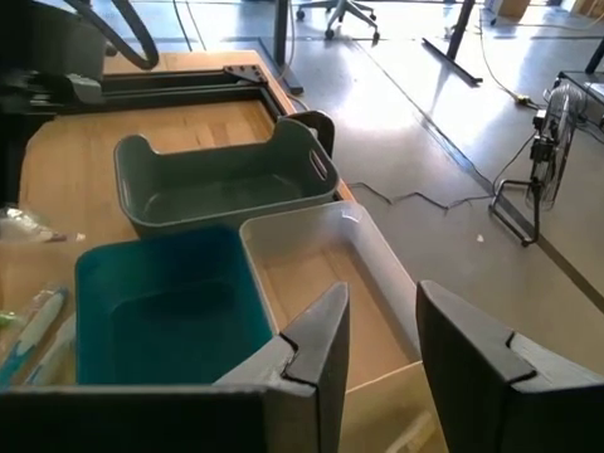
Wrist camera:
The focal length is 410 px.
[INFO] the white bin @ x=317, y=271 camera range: 43 centimeters.
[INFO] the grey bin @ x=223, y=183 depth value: 51 centimeters.
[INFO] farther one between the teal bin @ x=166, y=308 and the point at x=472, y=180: The point at x=472, y=180.
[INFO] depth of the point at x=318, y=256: 44 centimeters.
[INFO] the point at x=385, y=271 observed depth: 38 centimeters.
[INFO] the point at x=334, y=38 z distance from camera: 321 centimeters.
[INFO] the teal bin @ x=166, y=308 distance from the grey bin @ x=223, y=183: 18 centimeters.
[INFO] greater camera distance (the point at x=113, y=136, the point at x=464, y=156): The point at x=464, y=156.
